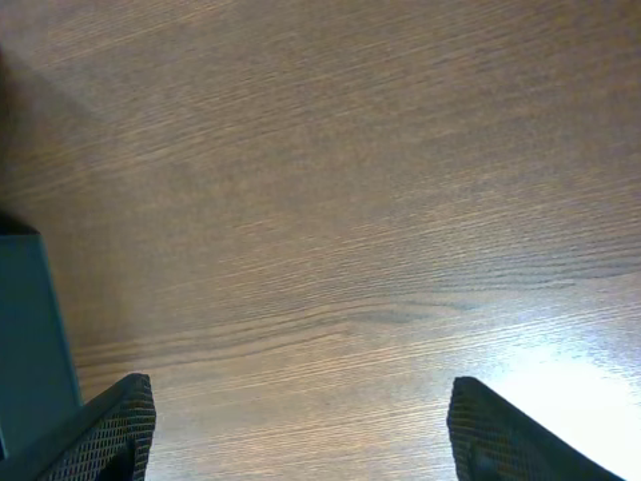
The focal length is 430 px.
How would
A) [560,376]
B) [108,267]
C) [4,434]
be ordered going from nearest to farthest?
[4,434] < [560,376] < [108,267]

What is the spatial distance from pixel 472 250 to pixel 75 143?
1.103ft

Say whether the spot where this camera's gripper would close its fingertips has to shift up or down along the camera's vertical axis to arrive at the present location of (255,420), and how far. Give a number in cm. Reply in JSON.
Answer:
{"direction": "down", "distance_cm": 11.7}

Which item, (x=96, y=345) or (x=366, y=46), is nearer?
(x=366, y=46)

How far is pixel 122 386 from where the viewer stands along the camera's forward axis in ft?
0.270

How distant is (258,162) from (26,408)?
0.260 metres

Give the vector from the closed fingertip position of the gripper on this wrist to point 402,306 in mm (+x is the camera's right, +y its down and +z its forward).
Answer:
(69, 18, 251)

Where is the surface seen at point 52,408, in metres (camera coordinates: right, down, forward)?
(-0.220, 0.137, 0.343)

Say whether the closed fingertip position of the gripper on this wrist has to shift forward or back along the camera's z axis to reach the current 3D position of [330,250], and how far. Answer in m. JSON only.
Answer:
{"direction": "forward", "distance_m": 0.251}

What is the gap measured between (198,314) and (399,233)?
0.178 meters

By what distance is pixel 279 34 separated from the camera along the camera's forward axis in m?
0.335

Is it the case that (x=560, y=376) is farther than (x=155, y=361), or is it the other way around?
(x=155, y=361)

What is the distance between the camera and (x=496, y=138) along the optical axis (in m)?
0.329

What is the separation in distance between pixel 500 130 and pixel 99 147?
321 mm

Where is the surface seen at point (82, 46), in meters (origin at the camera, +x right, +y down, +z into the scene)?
(-0.198, -0.162, 0.348)

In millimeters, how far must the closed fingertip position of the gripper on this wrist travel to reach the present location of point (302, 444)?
300

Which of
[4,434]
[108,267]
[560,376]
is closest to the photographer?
[4,434]

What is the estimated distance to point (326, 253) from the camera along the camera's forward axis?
1.137 feet

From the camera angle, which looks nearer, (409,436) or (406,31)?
(406,31)

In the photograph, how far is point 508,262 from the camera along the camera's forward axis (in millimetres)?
336

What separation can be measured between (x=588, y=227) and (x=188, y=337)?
0.325m

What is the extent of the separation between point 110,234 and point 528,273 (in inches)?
13.33

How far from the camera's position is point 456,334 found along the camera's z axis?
34.4cm

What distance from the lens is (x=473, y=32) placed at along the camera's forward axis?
32.4cm

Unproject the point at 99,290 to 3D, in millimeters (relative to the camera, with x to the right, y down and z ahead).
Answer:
(-191, 43, 365)

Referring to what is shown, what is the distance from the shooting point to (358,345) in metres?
0.351

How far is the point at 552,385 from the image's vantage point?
0.341 metres
